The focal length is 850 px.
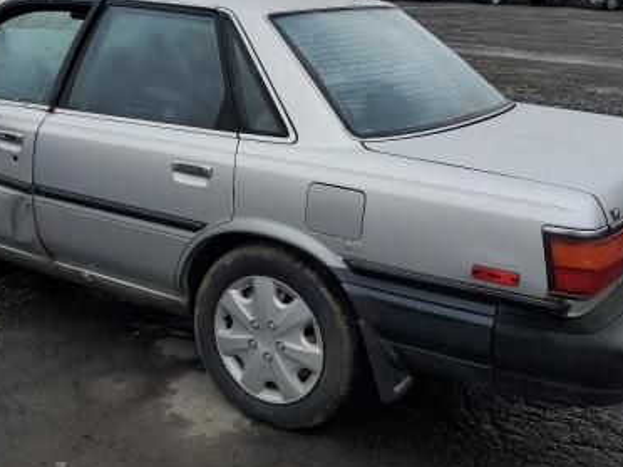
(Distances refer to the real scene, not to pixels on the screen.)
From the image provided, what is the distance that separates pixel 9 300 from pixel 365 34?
6.95ft

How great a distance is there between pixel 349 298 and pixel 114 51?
1467 millimetres

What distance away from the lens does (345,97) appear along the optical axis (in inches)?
120

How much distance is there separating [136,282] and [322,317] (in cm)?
85

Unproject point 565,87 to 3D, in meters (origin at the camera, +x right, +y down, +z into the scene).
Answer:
(3.45, -2.00, 11.79)

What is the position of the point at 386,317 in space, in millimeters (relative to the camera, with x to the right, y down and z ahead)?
(234, 263, 2756)

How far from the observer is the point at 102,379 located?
11.2 feet

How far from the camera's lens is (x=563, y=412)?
343 centimetres

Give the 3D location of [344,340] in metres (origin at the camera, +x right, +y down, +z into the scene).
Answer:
(0.10, 0.35, 2.86)

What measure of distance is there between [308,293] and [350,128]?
582 millimetres

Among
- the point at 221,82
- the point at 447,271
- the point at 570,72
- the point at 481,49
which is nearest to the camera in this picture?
the point at 447,271

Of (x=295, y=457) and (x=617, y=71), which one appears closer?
(x=295, y=457)

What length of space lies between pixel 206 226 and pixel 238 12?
85 cm

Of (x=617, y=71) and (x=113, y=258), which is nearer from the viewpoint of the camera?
(x=113, y=258)

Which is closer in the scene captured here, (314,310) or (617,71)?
(314,310)

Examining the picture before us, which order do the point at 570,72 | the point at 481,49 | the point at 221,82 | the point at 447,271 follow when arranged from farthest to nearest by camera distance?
the point at 481,49 → the point at 570,72 → the point at 221,82 → the point at 447,271

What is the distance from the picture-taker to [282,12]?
10.8 feet

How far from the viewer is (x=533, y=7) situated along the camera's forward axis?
1357 inches

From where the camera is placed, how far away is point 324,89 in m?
3.01

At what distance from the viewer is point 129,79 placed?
11.0 ft

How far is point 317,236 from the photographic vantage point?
281 cm

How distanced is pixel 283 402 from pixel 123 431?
585 mm

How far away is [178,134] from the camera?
10.2ft
